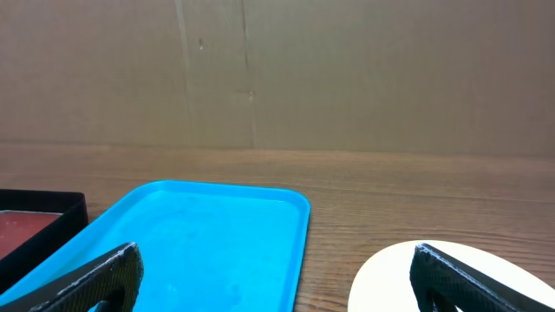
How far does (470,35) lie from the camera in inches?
19.08

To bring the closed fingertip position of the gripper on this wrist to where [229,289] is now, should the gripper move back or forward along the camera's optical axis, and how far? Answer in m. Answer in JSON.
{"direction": "forward", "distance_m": 0.204}

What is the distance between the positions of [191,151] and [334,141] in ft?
1.074

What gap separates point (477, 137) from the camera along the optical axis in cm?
54.6

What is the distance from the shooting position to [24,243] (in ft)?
1.083

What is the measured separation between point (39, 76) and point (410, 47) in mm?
852

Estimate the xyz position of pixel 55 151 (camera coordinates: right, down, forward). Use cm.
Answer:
(-55.2, -0.9, 69.8)

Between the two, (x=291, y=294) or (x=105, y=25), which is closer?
(x=291, y=294)

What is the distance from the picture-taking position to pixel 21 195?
1.460 ft

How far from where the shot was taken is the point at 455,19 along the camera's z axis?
0.479 meters

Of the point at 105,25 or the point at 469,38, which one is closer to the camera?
the point at 469,38

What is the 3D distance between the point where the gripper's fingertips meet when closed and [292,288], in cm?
21.3

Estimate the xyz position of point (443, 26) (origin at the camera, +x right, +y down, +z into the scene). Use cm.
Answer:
(29.4, -22.5, 48.7)

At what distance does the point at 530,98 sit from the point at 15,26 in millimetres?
1094

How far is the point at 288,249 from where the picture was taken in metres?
0.349

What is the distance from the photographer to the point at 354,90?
55.8 cm

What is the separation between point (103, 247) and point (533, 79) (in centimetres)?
73.9

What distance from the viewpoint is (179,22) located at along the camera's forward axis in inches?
22.63

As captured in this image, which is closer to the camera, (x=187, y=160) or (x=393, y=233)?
(x=393, y=233)

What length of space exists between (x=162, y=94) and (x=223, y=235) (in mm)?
410

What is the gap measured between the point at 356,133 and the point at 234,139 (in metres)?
0.272

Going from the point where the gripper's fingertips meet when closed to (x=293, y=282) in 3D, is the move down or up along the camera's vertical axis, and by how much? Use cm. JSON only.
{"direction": "down", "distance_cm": 9.6}

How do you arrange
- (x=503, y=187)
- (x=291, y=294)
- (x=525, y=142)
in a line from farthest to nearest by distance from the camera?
1. (x=525, y=142)
2. (x=503, y=187)
3. (x=291, y=294)

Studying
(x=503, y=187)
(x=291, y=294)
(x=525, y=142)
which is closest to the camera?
(x=291, y=294)

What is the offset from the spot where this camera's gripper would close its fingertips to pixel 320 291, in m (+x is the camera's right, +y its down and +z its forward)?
(0.048, 0.108, 0.198)

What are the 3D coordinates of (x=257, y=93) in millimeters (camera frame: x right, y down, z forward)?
(-36, -132, 599)

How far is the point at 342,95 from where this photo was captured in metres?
0.567
